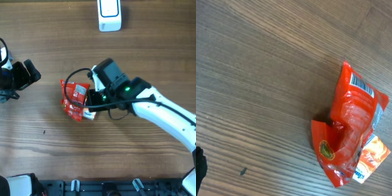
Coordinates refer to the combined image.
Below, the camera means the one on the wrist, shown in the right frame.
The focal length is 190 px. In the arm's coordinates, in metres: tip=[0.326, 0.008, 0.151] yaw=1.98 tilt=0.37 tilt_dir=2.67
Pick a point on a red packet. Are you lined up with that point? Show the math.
Red packet: pixel (353, 115)
Going straight down, the gripper lands at: (265, 86)
Gap right in the image ≈ 0.100 m
Gap up in the image ≈ -0.030 m
Image right, in the arm's axes = (cos(yaw), sin(yaw)) = (cos(1.98), sin(1.98)) = (-0.398, 0.917)
Image up, in the arm's axes = (-sin(yaw), cos(yaw)) = (-0.917, -0.398)
Move = gap right × image right + gap up × image up = 0.100 × (-0.398, 0.917) + (-0.030) × (-0.917, -0.398) = (-0.012, 0.104) m
Target = tip + move = (0.326, 0.008) + (-0.012, 0.104) = (0.314, 0.112) m
Distance to move = √((-0.012)² + 0.104²) = 0.105 m
Lined up (within 0.02 m)? 0.105 ≥ 0.02, so no
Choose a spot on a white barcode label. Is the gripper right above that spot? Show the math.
White barcode label: pixel (362, 87)
Going straight down, the gripper lands at: (265, 86)
Gap right in the image ≈ 0.119 m
Gap up in the image ≈ 0.001 m
Image right, in the arm's axes = (cos(yaw), sin(yaw)) = (cos(1.98), sin(1.98)) = (-0.398, 0.917)
Image up, in the arm's axes = (-sin(yaw), cos(yaw)) = (-0.917, -0.398)
Move = gap right × image right + gap up × image up = 0.119 × (-0.398, 0.917) + 0.001 × (-0.917, -0.398) = (-0.048, 0.109) m
Target = tip + move = (0.326, 0.008) + (-0.048, 0.109) = (0.278, 0.117) m
Distance to move = √((-0.048)² + 0.109²) = 0.119 m
Lined up (within 0.02 m)? 0.119 ≥ 0.02, so no
